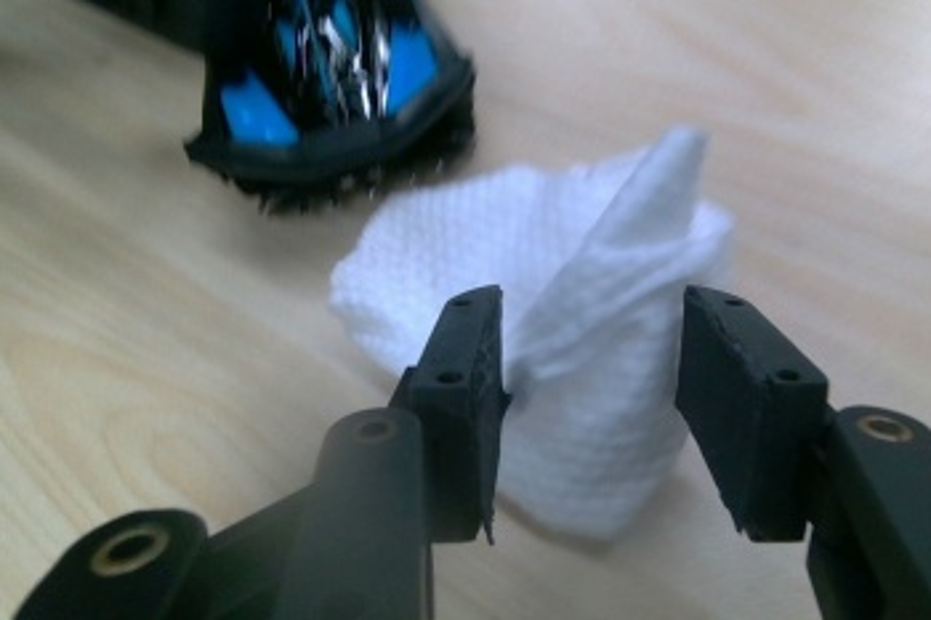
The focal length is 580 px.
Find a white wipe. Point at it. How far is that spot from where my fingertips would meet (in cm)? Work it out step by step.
Where the fingertips would meet: at (587, 333), depth ≈ 11.2 cm
White wipe: at (591, 413), depth ≈ 9.4 cm
Forward = object depth − fingertip depth = 9.4 − 11.2 = -1.8 cm
Right of the fingertips ≈ -0.1 cm
Down from the fingertips ≈ 1.2 cm
Straight-line distance = √(forward² + right² + down²) = √((-1.8)² + (-0.1)² + 1.2²) = 2.2 cm
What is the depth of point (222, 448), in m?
0.133
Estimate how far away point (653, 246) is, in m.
0.087
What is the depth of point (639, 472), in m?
0.104
